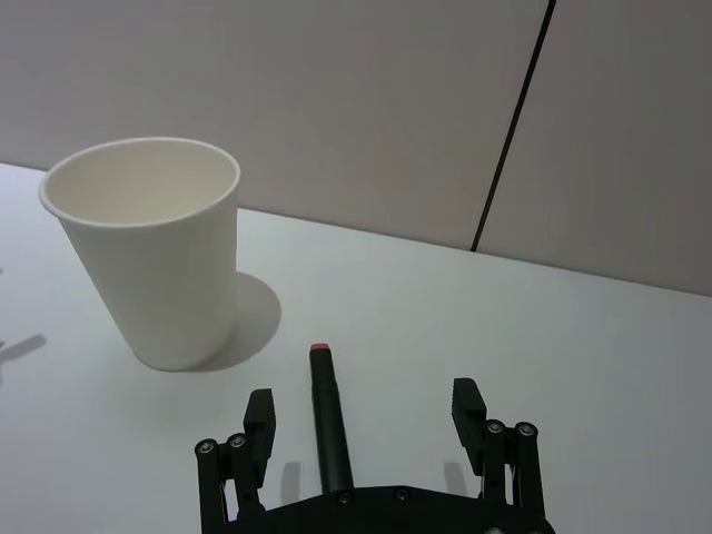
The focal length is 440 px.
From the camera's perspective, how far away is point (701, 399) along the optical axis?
0.916 feet

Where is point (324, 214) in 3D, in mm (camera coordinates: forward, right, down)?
(399, -26, -48)

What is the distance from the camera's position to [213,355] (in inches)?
10.85

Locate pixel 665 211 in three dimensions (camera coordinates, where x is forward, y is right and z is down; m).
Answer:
(0.325, 0.234, -0.042)

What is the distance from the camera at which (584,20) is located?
0.859 ft

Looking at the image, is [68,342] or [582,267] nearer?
[68,342]

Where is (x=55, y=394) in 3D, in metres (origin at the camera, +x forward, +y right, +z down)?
(0.258, -0.177, 0.075)

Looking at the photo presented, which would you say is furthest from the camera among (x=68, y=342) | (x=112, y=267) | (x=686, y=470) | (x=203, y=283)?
(x=68, y=342)

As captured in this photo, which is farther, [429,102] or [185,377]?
[429,102]

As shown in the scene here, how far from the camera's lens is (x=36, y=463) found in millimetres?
229

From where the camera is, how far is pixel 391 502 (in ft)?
0.353

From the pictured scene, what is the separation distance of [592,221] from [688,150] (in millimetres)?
76

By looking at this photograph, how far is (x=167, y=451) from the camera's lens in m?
0.236

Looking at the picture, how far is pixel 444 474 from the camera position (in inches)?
9.26

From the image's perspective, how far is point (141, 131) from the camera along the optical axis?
1.264ft

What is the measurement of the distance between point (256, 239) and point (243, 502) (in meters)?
0.273

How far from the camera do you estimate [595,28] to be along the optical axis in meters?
0.263

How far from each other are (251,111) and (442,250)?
19.5 centimetres

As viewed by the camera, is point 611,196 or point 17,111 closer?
point 611,196

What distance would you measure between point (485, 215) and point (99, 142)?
1.161 feet

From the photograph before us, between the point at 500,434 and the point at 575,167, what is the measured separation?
0.246 metres

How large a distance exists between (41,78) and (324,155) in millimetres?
252

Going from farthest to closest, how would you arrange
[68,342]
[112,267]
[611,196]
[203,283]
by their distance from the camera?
[611,196] > [68,342] > [203,283] > [112,267]
